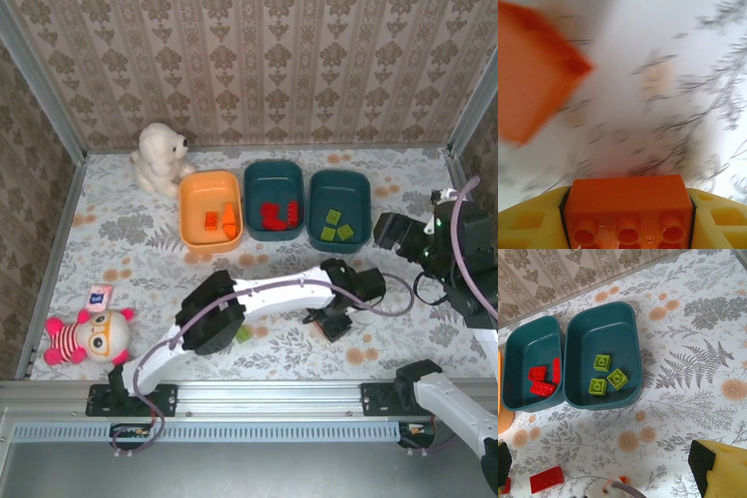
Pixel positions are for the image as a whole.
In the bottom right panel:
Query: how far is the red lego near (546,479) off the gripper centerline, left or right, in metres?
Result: I'd say 0.102 m to the left.
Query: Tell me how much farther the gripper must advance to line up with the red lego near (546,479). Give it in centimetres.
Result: I'd say 20.3 cm.
